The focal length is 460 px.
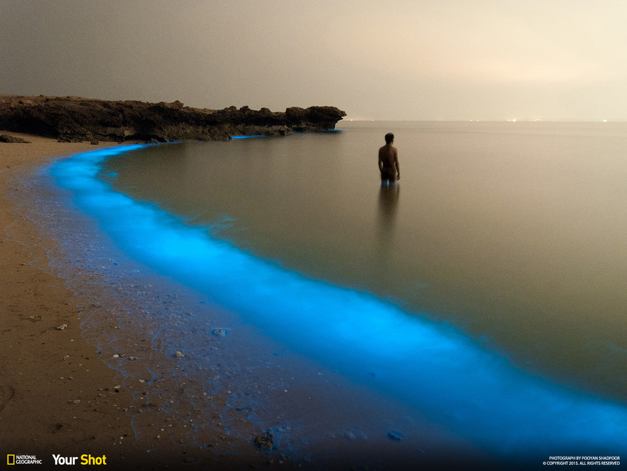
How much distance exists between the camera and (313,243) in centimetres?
706

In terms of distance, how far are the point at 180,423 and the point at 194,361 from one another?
0.77m

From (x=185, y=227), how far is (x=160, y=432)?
5.90 metres

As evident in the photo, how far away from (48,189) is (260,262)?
7.31m

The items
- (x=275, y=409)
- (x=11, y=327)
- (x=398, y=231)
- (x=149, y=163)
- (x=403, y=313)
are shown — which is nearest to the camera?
(x=275, y=409)

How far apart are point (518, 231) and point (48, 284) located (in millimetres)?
7143

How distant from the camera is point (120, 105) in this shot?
31750 millimetres

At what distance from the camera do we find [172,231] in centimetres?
791

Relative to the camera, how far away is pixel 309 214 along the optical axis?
361 inches

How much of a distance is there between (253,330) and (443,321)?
183cm

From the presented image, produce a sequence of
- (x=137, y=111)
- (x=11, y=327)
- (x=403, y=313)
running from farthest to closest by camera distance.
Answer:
1. (x=137, y=111)
2. (x=403, y=313)
3. (x=11, y=327)

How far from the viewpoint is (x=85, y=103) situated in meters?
31.0

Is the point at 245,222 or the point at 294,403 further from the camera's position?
the point at 245,222

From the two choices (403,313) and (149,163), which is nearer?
(403,313)

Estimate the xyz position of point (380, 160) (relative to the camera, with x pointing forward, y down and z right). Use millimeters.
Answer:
(11672, -1906, 1706)

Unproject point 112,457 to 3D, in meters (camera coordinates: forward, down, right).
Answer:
(2.43, 1.18, -1.07)

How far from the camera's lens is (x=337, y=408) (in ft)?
9.90

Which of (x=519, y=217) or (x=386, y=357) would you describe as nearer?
(x=386, y=357)

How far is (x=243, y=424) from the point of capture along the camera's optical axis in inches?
109

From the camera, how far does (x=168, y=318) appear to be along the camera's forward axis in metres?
4.23

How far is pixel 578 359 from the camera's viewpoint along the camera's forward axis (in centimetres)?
373

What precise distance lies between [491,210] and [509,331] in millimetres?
6060

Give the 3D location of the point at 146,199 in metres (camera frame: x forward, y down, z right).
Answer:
(10.79, -0.84, -3.93)
